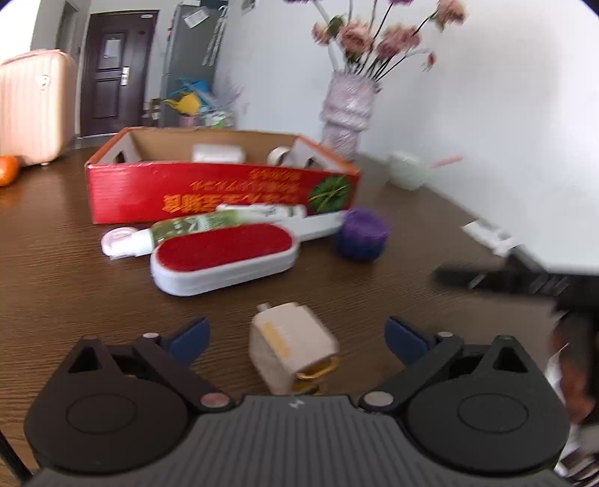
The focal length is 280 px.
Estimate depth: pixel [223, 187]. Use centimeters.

about 28.9 centimeters

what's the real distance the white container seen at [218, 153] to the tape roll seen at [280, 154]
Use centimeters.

about 11.7 centimeters

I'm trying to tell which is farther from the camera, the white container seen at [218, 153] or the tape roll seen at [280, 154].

the tape roll

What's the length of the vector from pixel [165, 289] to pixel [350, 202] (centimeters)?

about 25.9 centimeters

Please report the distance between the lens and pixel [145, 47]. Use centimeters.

about 304.9 centimeters

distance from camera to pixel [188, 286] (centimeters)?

about 19.3 centimeters

